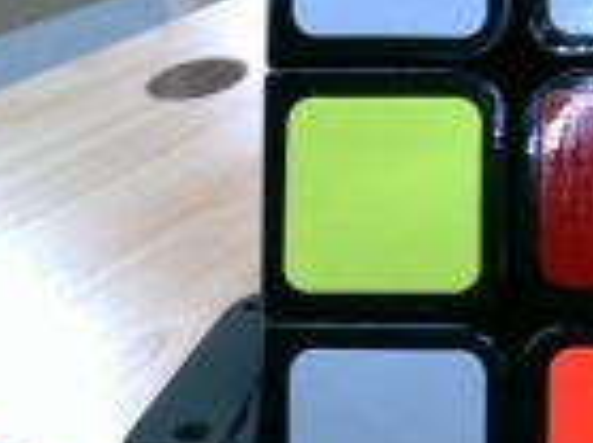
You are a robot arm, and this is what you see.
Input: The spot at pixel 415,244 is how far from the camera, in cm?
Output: 7.5 cm
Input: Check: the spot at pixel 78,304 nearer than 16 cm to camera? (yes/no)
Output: No
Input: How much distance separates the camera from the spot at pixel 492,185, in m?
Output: 0.074 m
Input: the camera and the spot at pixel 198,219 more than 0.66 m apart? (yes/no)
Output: No
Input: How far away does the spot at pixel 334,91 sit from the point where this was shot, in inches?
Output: 3.1 in
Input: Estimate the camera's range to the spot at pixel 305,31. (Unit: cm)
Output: 7.9 cm
